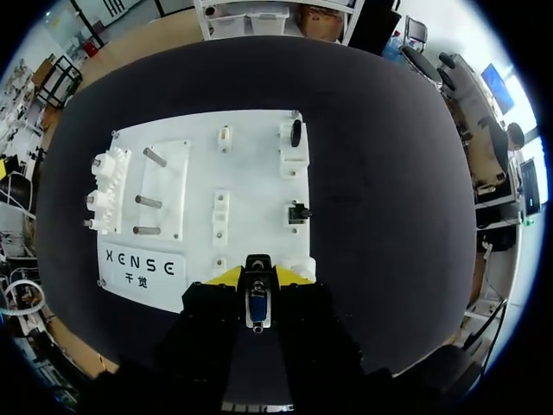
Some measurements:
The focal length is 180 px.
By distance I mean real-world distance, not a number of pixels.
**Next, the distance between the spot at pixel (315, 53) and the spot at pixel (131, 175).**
37.3 centimetres

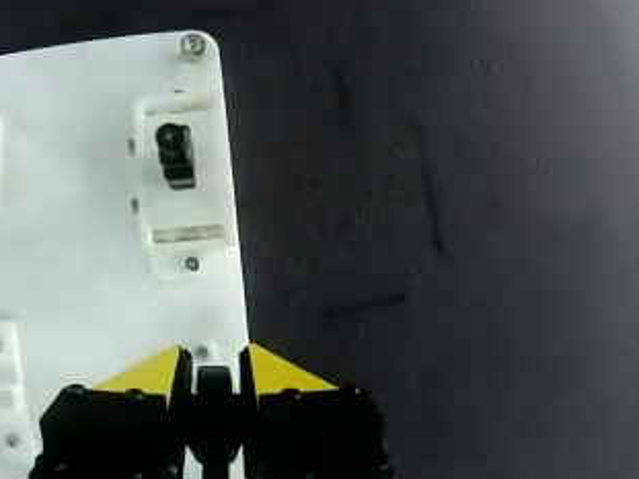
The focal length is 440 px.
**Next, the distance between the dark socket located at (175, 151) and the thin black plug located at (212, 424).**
6.4 centimetres

